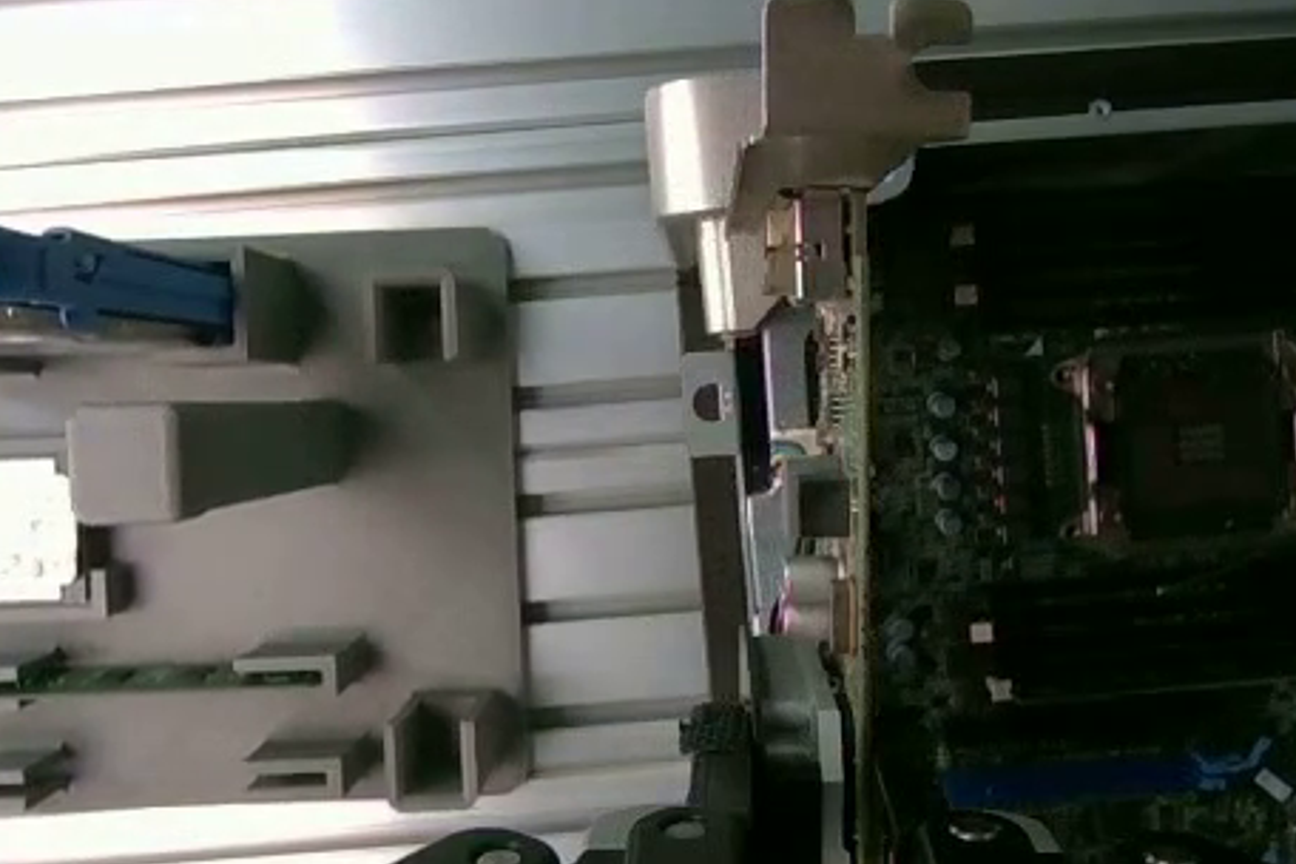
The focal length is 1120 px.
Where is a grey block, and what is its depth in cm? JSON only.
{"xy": [152, 461], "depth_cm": 26.8}
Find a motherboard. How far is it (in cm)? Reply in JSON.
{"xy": [1232, 532], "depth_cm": 39.8}
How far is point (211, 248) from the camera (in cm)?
37.3
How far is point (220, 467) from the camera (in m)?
0.297
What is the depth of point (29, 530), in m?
0.392
